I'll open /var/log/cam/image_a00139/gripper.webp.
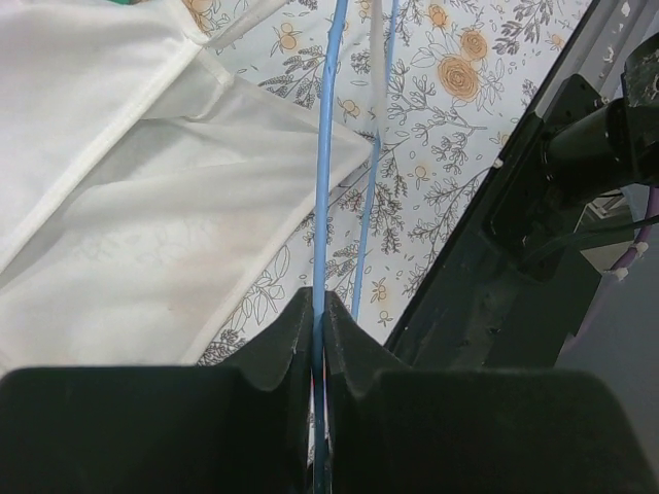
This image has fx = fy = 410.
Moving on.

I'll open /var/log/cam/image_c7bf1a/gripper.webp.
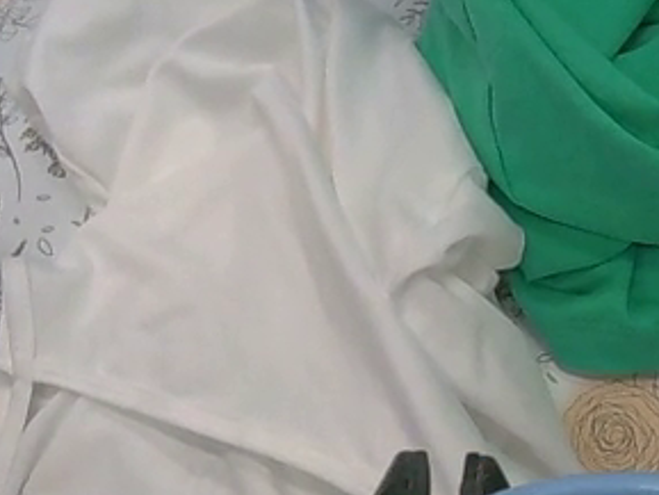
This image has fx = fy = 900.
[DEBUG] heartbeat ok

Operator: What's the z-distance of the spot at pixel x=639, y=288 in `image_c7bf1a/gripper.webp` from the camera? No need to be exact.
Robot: It's 29 centimetres away.
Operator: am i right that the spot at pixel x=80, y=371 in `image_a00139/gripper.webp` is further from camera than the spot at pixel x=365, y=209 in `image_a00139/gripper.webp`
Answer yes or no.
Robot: no
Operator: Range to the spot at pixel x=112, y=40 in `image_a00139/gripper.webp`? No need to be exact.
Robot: 19 centimetres from the camera.
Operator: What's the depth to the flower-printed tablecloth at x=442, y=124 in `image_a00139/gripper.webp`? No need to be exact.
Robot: Around 31 centimetres.
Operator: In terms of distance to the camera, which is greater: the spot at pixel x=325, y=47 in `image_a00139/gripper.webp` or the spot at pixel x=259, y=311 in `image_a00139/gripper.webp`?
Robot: The spot at pixel x=325, y=47 in `image_a00139/gripper.webp` sits farther back.
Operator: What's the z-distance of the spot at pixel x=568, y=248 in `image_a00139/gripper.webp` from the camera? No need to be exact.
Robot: Maybe 33 centimetres.
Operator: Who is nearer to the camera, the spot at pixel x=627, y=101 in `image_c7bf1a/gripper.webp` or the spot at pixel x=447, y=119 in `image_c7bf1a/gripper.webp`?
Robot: I'd say the spot at pixel x=627, y=101 in `image_c7bf1a/gripper.webp`.
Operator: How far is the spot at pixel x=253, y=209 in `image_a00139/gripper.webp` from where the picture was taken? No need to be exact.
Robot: Approximately 24 centimetres.
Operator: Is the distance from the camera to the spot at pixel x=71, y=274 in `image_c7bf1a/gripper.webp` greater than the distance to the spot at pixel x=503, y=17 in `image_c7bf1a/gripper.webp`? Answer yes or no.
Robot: yes
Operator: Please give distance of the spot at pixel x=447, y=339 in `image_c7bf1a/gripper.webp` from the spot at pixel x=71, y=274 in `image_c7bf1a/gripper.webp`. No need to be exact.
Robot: 18 centimetres or so.
